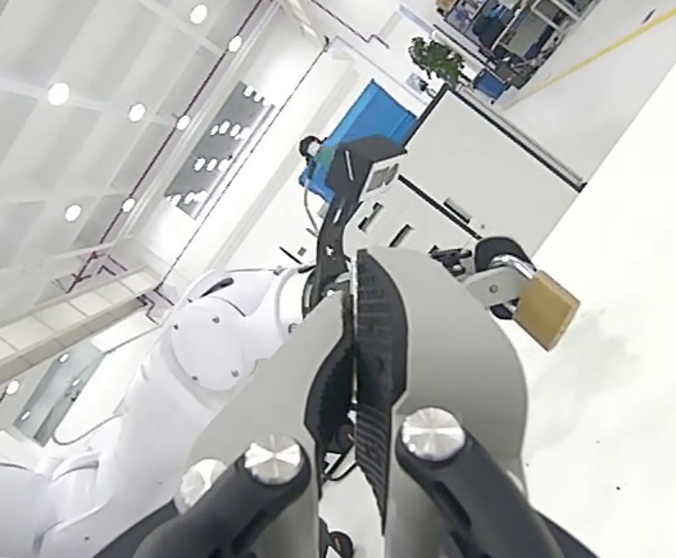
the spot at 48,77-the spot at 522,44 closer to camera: spot at 48,77
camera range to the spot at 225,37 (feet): 22
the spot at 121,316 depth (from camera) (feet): 22
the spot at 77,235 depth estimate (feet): 22
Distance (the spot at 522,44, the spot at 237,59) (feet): 10
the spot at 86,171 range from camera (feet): 20
